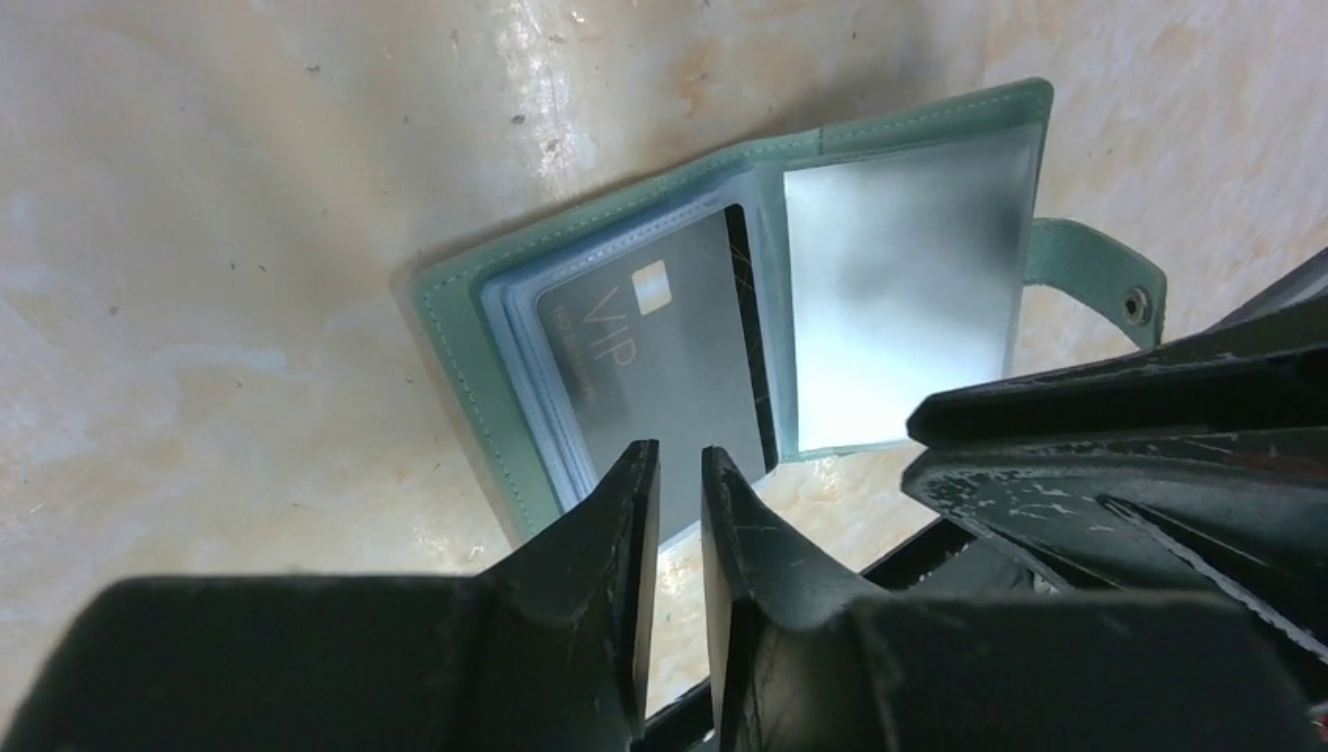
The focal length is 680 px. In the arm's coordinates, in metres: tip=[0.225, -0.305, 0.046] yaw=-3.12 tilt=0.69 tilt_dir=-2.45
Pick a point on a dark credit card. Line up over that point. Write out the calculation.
Dark credit card: at (652, 343)
Spot straight below the gripper: (629, 423)
Gap right in the image ≈ 0.006 m
Gap up in the image ≈ 0.020 m
Image right, in the arm's axes = (cos(yaw), sin(yaw)) = (cos(-3.12), sin(-3.12)) = (-1.000, -0.022)
Image up, in the arm's axes = (-sin(yaw), cos(yaw)) = (0.022, -1.000)
Move = gap right × image right + gap up × image up = 0.006 × (-1.000, -0.022) + 0.020 × (0.022, -1.000) = (-0.006, -0.020) m
Goal = tip + move = (0.225, -0.305) + (-0.006, -0.020) = (0.219, -0.325) m
Length of the move = √((-0.006)² + (-0.020)²) = 0.021 m
Already lined up (within 0.02 m)? 0.021 ≥ 0.02, so no
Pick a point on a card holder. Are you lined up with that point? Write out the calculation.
Card holder: at (901, 246)
Spot straight below the gripper: (629, 423)
Gap right in the image ≈ 0.072 m
Gap up in the image ≈ 0.036 m
Image right, in the arm's axes = (cos(yaw), sin(yaw)) = (cos(-3.12), sin(-3.12)) = (-1.000, -0.022)
Image up, in the arm's axes = (-sin(yaw), cos(yaw)) = (0.022, -1.000)
Move = gap right × image right + gap up × image up = 0.072 × (-1.000, -0.022) + 0.036 × (0.022, -1.000) = (-0.071, -0.038) m
Goal = tip + move = (0.225, -0.305) + (-0.071, -0.038) = (0.154, -0.343) m
Length of the move = √((-0.071)² + (-0.038)²) = 0.081 m
Lined up (within 0.02 m)? 0.081 ≥ 0.02, so no
